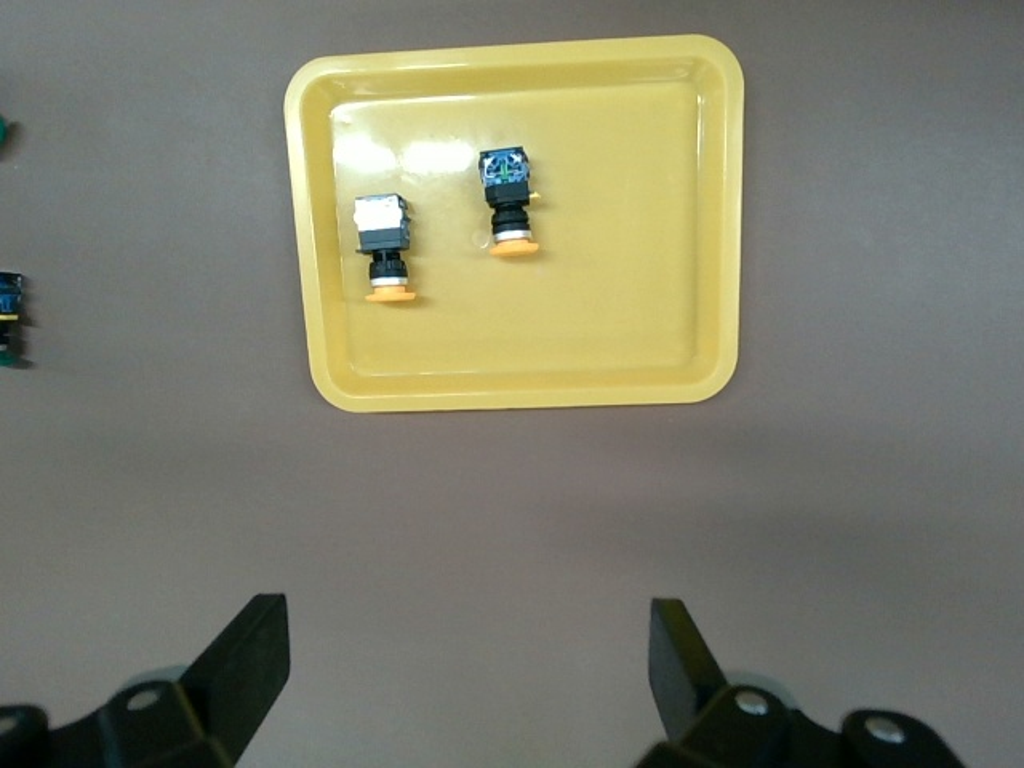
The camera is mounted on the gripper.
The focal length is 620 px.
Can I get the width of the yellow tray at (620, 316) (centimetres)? Around 33.5 centimetres, I'd say.
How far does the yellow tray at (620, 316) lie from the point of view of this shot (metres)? Its depth is about 0.502 metres.
